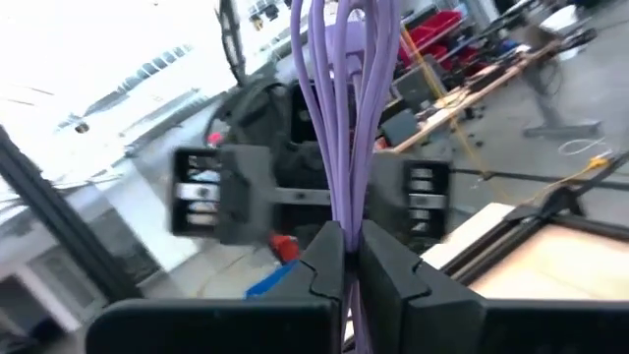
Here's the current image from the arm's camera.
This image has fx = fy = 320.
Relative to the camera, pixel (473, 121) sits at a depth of 439.3 cm.
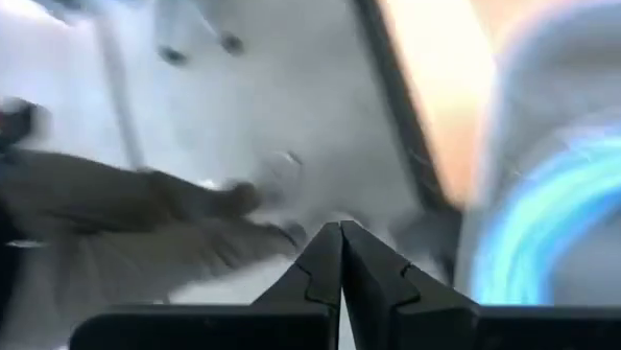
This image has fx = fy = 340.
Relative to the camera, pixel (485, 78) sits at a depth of 19.3 cm.
